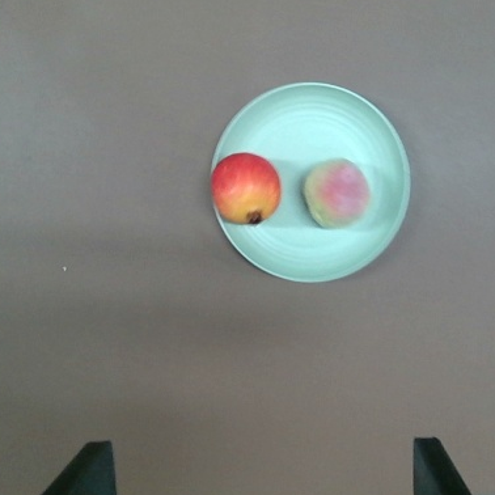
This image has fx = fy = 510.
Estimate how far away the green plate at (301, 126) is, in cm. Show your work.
True size ≈ 22.5 cm
Opposite edges: (311, 83), (311, 282)
Size in the image = 282 - 83 = 199 px
Distance = focal length · true size / size in the image = 510 · 22.5 / 199 = 57.7 cm
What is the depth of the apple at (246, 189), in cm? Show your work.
True size ≈ 7.2 cm
Opposite edges: (246, 152), (246, 223)
Size in the image = 223 - 152 = 71 px
Distance = focal length · true size / size in the image = 510 · 7.2 / 71 = 51.7 cm
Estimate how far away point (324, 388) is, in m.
0.633
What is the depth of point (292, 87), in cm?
56.2
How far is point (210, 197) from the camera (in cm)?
60.7
